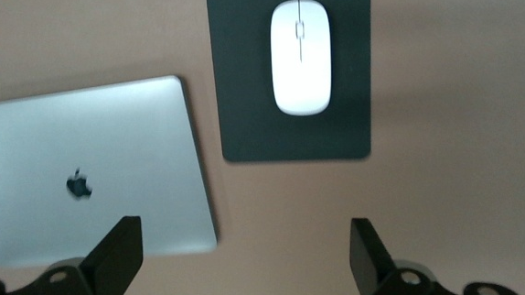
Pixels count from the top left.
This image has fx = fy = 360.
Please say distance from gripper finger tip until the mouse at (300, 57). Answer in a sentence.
The gap from the gripper tips to the mouse at (300, 57) is around 0.216 meters.
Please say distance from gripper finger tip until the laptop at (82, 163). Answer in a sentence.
The gap from the gripper tips to the laptop at (82, 163) is around 0.319 meters.
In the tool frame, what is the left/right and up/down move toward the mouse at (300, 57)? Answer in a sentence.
The alignment correction needed for the mouse at (300, 57) in the gripper frame is 0.042 meters to the right and 0.089 meters up.
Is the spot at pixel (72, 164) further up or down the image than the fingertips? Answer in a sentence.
In the image, the spot at pixel (72, 164) appears further up.
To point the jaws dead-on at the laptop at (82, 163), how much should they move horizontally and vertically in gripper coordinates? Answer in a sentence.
The sideways and vertical offset from the gripper's axis to the laptop at (82, 163) is 0.205 meters to the left and 0.030 meters down.
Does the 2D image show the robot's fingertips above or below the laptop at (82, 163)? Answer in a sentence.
The robot's fingertips appear below the laptop at (82, 163) in the 2D image.
